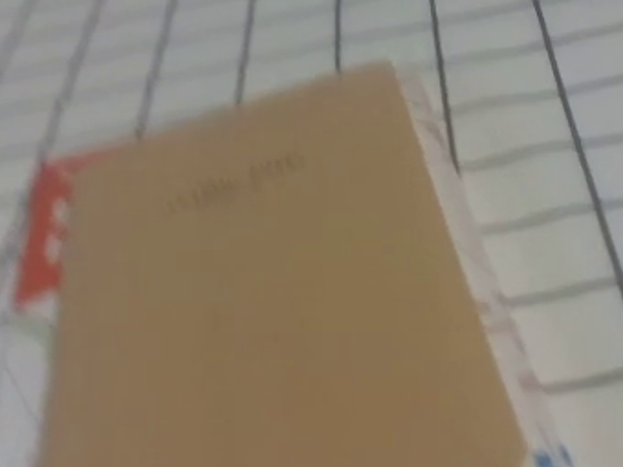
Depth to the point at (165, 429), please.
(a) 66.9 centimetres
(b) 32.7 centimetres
(b) 32.7 centimetres

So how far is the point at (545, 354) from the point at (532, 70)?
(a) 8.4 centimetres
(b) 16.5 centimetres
(b) 16.5 centimetres

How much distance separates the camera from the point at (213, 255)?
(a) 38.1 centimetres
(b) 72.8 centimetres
(a) 38.1 centimetres

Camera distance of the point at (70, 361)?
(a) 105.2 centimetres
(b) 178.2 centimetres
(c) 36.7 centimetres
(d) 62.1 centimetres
(c) 36.7 centimetres

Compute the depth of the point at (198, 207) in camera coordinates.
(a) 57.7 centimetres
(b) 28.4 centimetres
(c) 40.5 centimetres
(c) 40.5 centimetres

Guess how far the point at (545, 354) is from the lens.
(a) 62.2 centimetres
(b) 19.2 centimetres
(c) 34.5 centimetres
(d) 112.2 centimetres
(c) 34.5 centimetres

